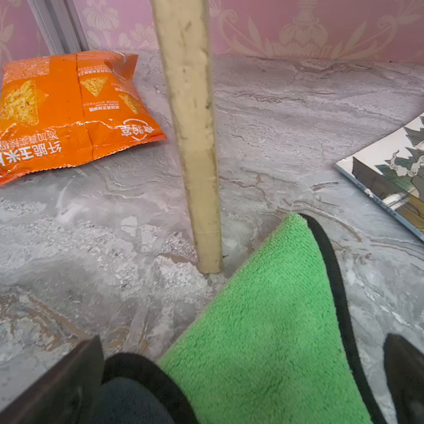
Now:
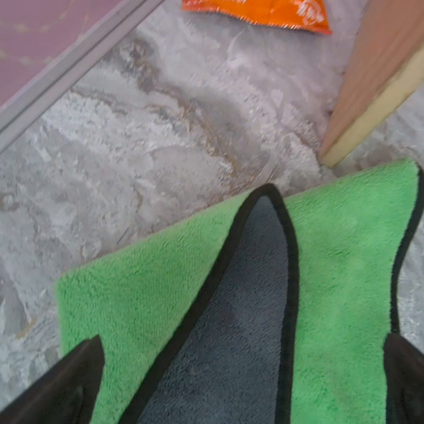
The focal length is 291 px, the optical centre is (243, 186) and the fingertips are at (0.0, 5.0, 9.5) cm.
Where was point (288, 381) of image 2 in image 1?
out of view
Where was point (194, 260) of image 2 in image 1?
out of view
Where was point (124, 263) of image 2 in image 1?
out of view
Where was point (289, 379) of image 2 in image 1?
out of view
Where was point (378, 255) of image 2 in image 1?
[321, 354]
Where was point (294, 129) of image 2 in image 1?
[160, 251]
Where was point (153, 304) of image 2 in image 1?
out of view
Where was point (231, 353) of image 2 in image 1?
out of view
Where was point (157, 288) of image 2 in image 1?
out of view
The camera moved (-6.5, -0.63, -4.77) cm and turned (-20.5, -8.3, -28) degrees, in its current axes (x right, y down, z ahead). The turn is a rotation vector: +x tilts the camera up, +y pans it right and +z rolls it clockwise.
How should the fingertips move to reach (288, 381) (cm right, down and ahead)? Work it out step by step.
In image 1: out of view, so can't triangulate
Depth by eye ≈ 16.8 cm
Right of the camera ≈ 2.6 cm
Down from the camera ≈ 10.6 cm
Offset = (right, down, depth) - fingertips = (2.6, 10.6, 16.8) - (0.0, 5.0, 9.5) = (2.6, 5.6, 7.3) cm
Is that point where the fingertips would close? no
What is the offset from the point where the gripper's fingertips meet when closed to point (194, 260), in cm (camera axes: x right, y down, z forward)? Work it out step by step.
In image 1: out of view, so can't triangulate
Depth by eye ≈ 16.1 cm
Right of the camera ≈ -2.7 cm
Down from the camera ≈ 3.9 cm
Offset = (right, down, depth) - fingertips = (-2.7, 3.9, 16.1) - (0.0, 5.0, 9.5) = (-2.7, -1.1, 6.6) cm
Is that point where the fingertips would close? no
